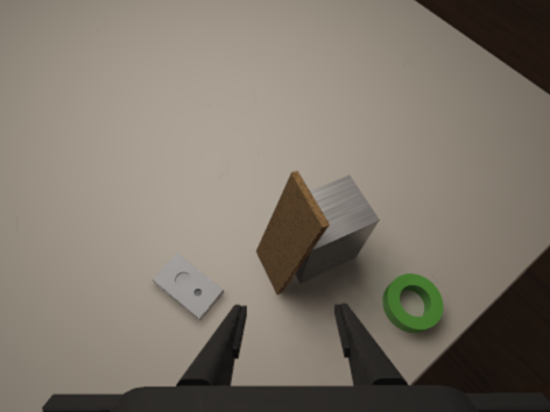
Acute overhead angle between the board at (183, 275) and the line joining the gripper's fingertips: 37 degrees
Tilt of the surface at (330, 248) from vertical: 1 degree
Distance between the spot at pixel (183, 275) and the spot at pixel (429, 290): 10.0 inches
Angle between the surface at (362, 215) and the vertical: 90 degrees
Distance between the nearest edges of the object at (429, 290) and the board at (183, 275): 6.5 inches
